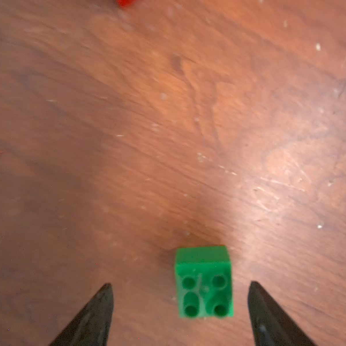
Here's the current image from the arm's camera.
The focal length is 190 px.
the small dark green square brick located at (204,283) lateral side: Right
